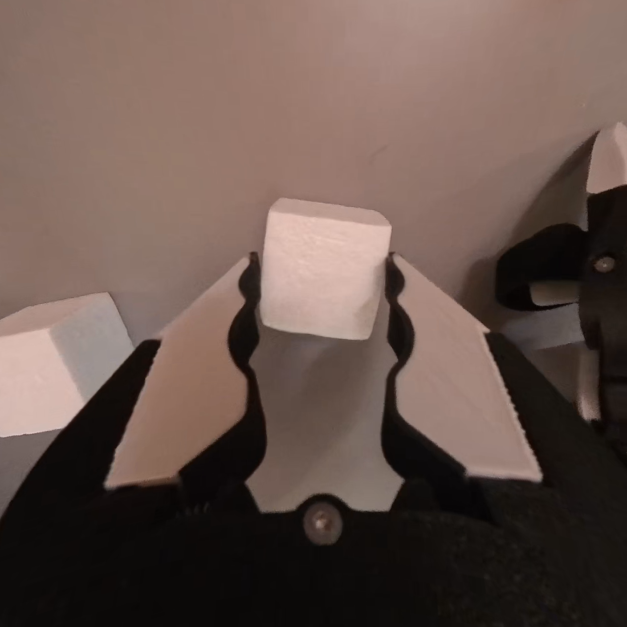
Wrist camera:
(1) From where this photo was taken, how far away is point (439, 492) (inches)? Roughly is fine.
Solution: 3 in
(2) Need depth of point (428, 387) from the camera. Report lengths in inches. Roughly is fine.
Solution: 3 in
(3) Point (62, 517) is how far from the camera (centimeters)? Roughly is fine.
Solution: 6 cm
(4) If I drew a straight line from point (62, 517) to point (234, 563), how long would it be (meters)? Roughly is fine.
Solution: 0.03 m
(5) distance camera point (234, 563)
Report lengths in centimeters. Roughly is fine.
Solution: 5 cm
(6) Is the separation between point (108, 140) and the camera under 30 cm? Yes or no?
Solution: yes
